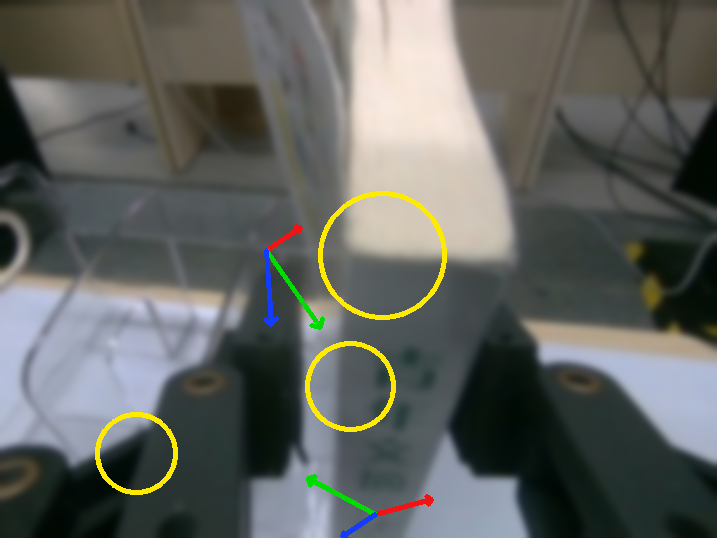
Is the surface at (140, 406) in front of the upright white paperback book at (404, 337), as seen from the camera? no
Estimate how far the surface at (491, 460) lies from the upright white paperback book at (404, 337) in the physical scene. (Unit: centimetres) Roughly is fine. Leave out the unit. 4
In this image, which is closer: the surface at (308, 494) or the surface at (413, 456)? surface at (413, 456)
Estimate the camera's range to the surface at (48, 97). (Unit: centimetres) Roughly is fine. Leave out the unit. 213
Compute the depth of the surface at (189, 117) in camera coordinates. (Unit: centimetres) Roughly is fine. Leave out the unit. 171
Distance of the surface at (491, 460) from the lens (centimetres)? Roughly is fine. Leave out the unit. 8
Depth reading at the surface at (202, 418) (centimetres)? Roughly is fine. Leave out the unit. 6
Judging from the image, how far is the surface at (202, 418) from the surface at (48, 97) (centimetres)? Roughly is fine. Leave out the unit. 263
